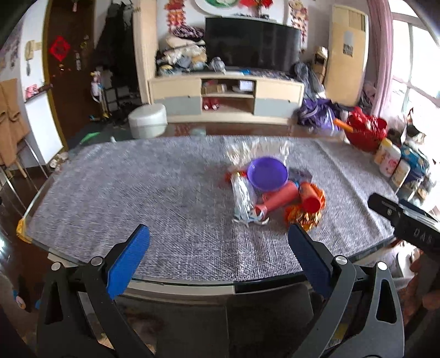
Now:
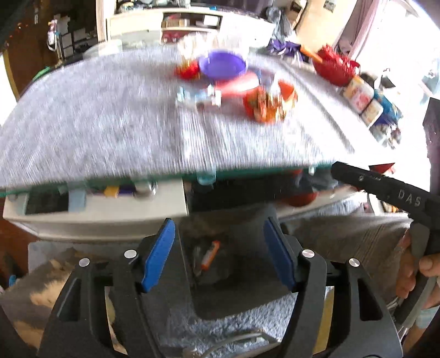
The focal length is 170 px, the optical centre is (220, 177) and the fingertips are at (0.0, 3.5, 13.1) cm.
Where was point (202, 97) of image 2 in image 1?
[253, 217]
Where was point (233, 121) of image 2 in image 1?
[276, 234]
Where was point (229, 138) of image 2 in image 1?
[272, 250]
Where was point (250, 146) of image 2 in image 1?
[288, 255]
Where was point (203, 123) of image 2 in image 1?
[253, 240]
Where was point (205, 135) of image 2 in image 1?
[255, 251]
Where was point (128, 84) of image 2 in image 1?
[185, 186]
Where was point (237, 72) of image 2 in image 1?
[280, 185]
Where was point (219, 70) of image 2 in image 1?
[264, 181]
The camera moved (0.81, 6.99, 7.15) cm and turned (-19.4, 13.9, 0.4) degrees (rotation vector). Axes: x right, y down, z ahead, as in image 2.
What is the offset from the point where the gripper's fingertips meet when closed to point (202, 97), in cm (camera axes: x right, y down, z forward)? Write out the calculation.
Same point in image 1: (253, 217)
Lens distortion: too large to triangulate
Depth by eye ≈ 20.0 cm
Right of the camera ≈ -2.3 cm
Down from the camera ≈ -10.3 cm
Offset = (right, down, depth) − fingertips = (-2.3, -10.3, 20.0) − (0.0, 3.5, 13.1) = (-2.3, -13.8, 6.9) cm
Between the fingers? no
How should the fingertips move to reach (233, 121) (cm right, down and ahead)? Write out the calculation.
Same point in image 1: (276, 234)
Lens distortion: too large to triangulate
Depth by eye ≈ 20.7 cm
Right of the camera ≈ 1.7 cm
Down from the camera ≈ -7.1 cm
Offset = (right, down, depth) − fingertips = (1.7, -7.1, 20.7) − (0.0, 3.5, 13.1) = (1.7, -10.6, 7.6) cm
Between the fingers? no
